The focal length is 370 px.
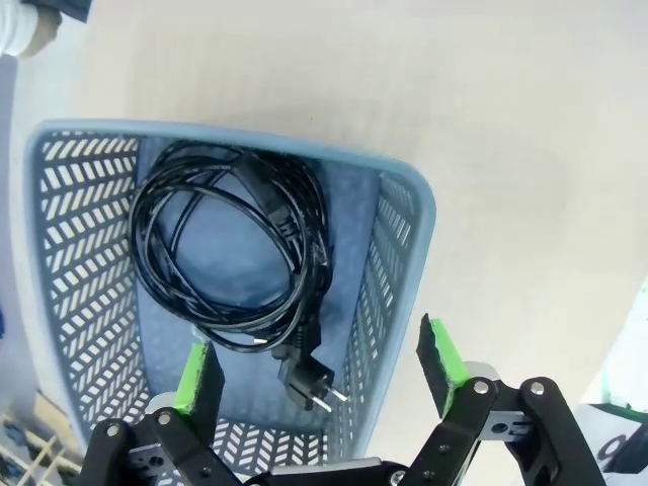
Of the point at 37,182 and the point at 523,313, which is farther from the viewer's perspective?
the point at 523,313

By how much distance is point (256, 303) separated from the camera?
309 mm

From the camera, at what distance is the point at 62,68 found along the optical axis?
251mm

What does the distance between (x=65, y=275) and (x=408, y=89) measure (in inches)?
10.95

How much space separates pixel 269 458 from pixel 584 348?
34.4cm

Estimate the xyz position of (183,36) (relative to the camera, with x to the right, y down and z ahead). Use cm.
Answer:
(-11.2, -16.8, 24.3)

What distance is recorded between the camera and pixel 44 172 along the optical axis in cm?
16.9

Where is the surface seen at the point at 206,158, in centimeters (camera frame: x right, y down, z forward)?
(-8.8, -6.6, 25.5)

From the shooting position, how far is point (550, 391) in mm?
87

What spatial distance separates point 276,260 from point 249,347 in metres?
0.073

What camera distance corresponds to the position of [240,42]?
0.800ft

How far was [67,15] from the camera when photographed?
0.233 m

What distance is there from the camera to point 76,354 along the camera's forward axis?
0.224 metres

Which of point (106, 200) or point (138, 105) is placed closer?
point (106, 200)

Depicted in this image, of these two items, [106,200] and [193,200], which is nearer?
[106,200]

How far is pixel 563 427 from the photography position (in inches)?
2.88

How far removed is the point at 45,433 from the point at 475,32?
290.4 centimetres
